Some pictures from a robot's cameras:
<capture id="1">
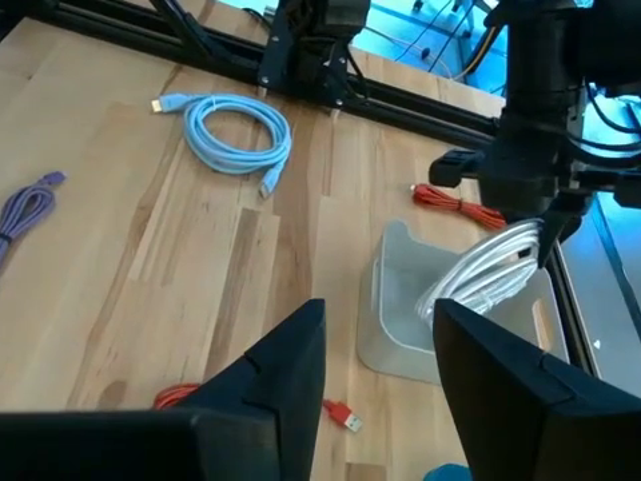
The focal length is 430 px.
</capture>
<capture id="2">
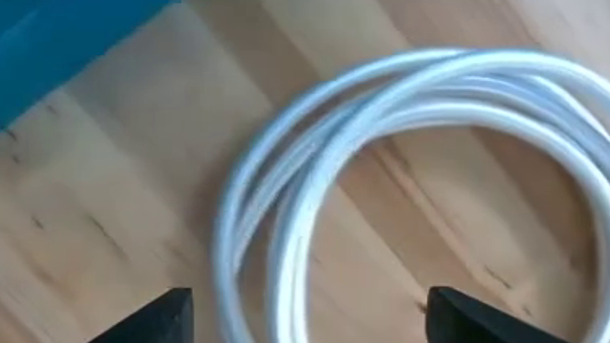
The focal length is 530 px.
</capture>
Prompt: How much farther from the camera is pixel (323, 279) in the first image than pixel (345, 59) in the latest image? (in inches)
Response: 12.1 inches

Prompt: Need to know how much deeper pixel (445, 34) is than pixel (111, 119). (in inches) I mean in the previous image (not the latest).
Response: 92.4 inches

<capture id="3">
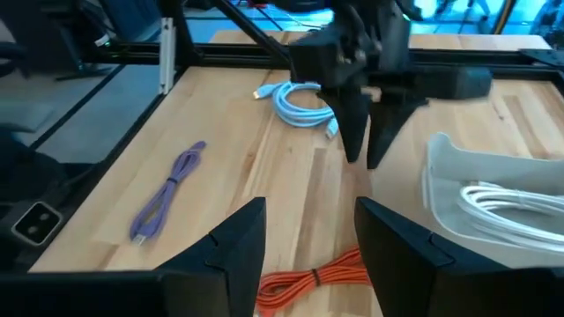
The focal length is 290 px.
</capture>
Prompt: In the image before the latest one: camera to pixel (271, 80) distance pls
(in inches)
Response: 6.2 inches

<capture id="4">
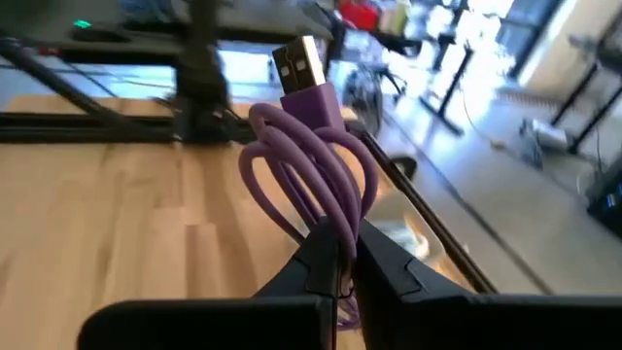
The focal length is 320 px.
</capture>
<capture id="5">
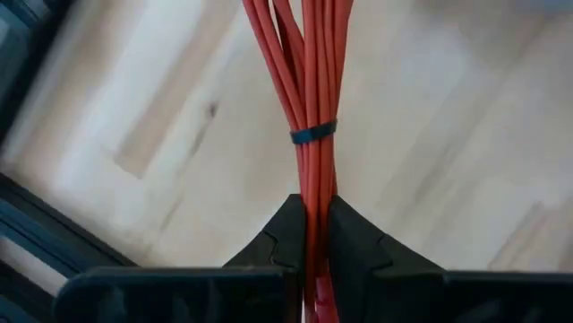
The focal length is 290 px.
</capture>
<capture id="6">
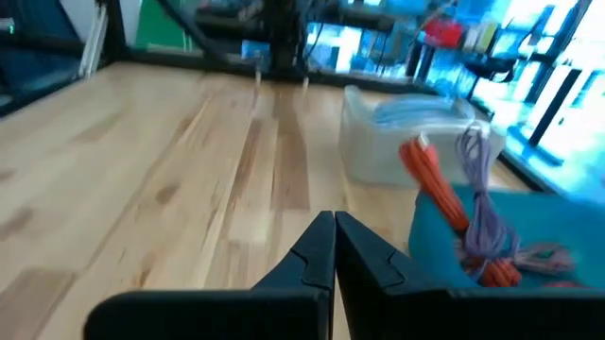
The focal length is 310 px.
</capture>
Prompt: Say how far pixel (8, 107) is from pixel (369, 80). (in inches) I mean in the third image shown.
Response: 113.3 inches

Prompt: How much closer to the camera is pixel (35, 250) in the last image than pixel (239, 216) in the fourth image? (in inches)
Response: 10.2 inches

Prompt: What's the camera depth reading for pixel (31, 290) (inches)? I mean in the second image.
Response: 5.9 inches

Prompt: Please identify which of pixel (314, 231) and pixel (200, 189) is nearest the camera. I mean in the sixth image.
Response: pixel (314, 231)

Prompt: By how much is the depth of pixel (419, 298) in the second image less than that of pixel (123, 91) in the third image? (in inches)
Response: 78.9 inches

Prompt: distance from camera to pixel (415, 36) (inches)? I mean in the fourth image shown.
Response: 95.7 inches

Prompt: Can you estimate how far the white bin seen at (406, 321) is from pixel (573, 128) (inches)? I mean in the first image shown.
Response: 9.8 inches

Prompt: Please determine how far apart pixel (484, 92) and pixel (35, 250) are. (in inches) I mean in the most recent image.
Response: 162.9 inches

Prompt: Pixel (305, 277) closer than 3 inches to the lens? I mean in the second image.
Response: no

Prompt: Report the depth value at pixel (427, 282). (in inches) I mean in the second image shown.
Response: 6.6 inches

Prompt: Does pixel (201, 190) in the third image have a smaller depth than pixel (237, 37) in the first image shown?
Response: yes

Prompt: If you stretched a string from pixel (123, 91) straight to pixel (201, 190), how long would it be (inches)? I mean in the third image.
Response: 85.4 inches

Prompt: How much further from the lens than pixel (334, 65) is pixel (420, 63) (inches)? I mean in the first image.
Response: 76.7 inches

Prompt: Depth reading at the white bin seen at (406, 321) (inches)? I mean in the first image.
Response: 18.2 inches

